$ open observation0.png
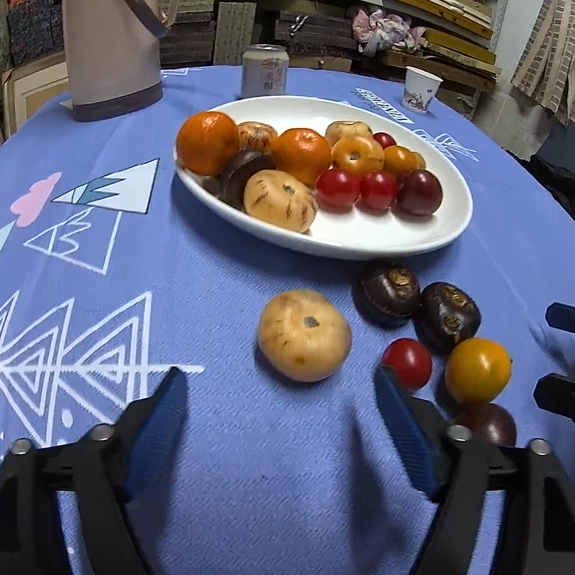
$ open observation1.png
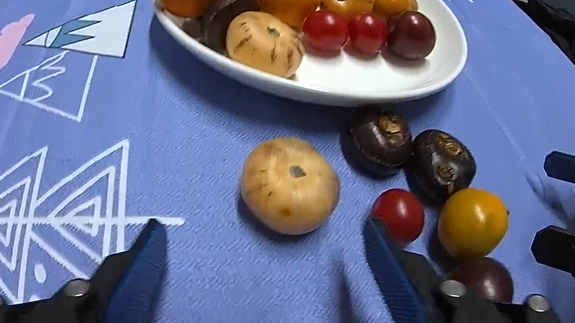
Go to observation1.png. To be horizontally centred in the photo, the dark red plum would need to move left.
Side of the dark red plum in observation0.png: right.
